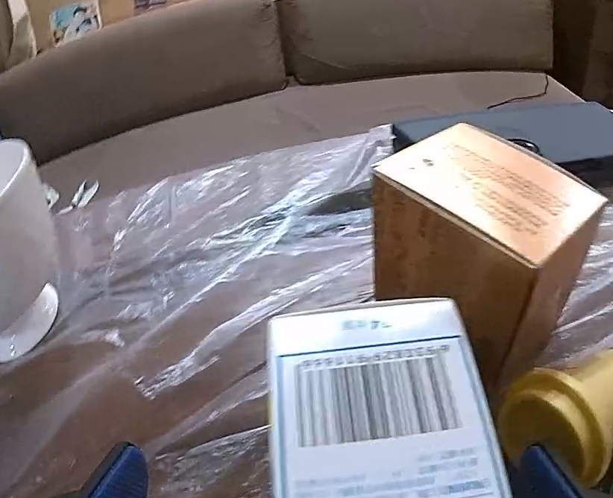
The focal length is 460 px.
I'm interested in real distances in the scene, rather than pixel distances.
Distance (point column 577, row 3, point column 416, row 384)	5.9 feet
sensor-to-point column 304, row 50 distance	4.4 feet
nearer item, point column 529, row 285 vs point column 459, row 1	Point column 529, row 285
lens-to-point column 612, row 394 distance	0.3 feet
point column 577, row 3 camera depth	4.2 feet
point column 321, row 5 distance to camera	4.1 feet
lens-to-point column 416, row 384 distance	0.3 feet
